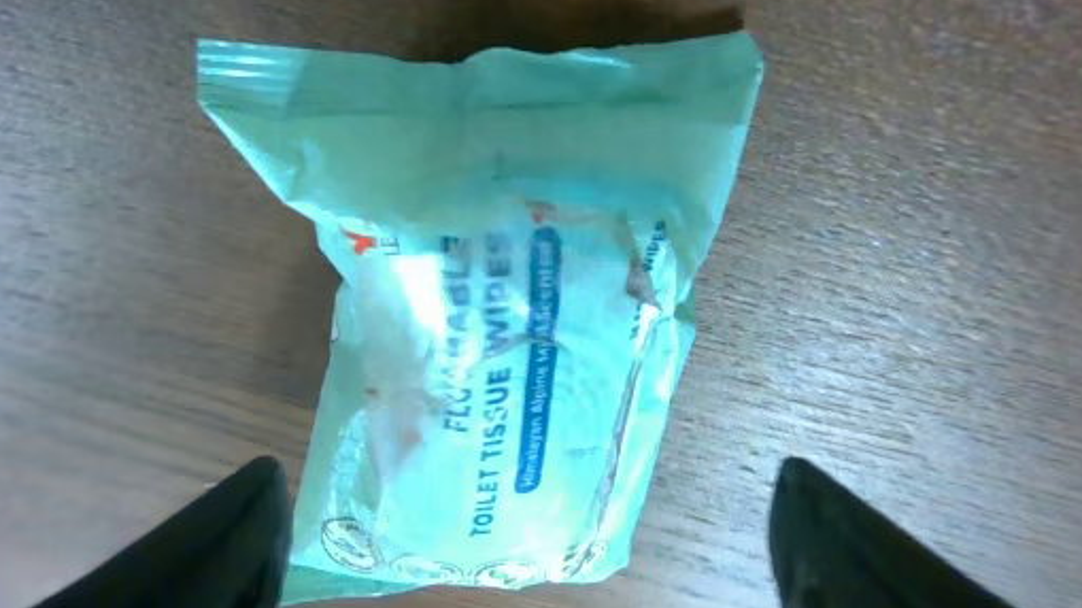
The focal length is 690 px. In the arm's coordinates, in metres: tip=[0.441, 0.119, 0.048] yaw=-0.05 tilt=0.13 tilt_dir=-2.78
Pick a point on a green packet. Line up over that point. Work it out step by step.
Green packet: at (509, 179)
Spot straight below the gripper: (521, 475)
Offset right in the image ≈ -0.003 m
Offset up in the image ≈ 0.040 m
Image right, in the arm's axes = (cos(yaw), sin(yaw)) = (cos(-0.05), sin(-0.05)) = (0.999, -0.050)
Image up, in the arm's axes = (-sin(yaw), cos(yaw)) = (0.050, 0.999)
Move = offset right × image right + offset up × image up = -0.003 × (0.999, -0.050) + 0.040 × (0.050, 0.999) = (-0.001, 0.040) m
Target = tip + move = (0.441, 0.119) + (-0.001, 0.040) = (0.440, 0.159) m
Length of the move = √((-0.001)² + 0.040²) = 0.040 m
Lined up before the move (within 0.02 m)? 0.040 ≥ 0.02, so no
